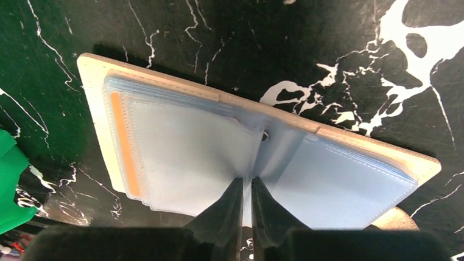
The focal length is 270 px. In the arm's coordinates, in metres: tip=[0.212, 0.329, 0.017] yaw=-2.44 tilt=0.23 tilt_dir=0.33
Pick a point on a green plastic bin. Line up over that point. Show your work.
Green plastic bin: pixel (11, 215)
Going straight down, the gripper lands at: (247, 178)
Error right in the picture ≈ -0.147 m
Error up in the picture ≈ -0.030 m
Picture right, in the arm's axes = (cos(yaw), sin(yaw)) = (cos(-2.44), sin(-2.44)) = (-0.764, -0.645)
Picture up, in the arm's axes = (-sin(yaw), cos(yaw)) = (0.645, -0.764)
Move = error right × picture right + error up × picture up = -0.147 × (-0.764, -0.645) + (-0.030) × (0.645, -0.764) = (0.093, 0.118) m
New position = tip + move = (0.212, 0.329) + (0.093, 0.118) = (0.305, 0.447) m
Length of the move = √(0.093² + 0.118²) = 0.150 m
Lined up to begin with (within 0.02 m)? 0.150 ≥ 0.02, so no
